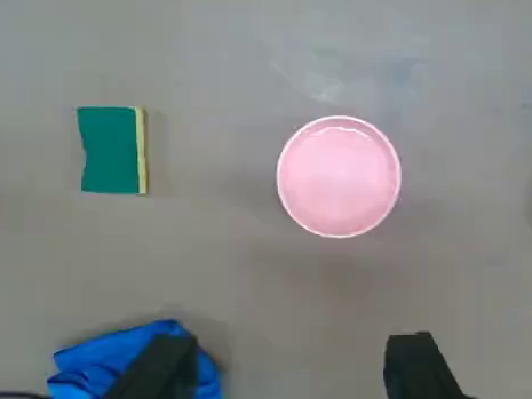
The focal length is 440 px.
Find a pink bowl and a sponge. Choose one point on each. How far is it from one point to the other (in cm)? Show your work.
Pink bowl: at (338, 169), depth ≈ 51.3 cm
Sponge: at (111, 129), depth ≈ 50.9 cm
Offset in the image plane ≈ 26.6 cm
Depth offset = 51.3 - 50.9 = 0.4 cm
Straight-line distance = sqrt(offset in the image plane^2 + depth offset^2) = sqrt(26.6^2 + 0.4^2) = 26.6 cm
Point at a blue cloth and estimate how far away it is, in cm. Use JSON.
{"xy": [88, 366], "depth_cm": 57.8}
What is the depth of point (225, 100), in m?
0.520
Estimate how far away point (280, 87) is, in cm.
51.5
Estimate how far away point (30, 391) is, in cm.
60.8
